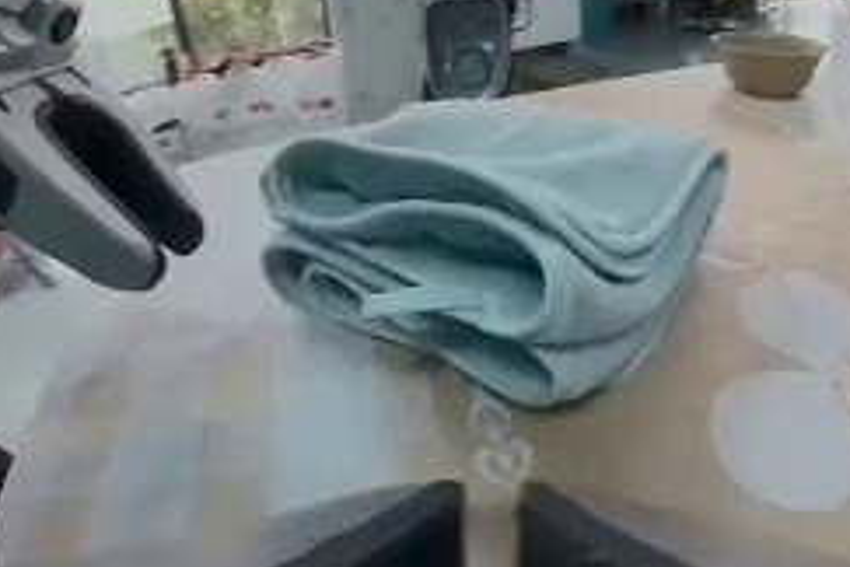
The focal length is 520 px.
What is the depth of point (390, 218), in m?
0.18
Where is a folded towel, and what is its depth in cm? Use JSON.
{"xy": [501, 243], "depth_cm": 17.4}
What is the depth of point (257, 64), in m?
2.75
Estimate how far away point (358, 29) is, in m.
2.77
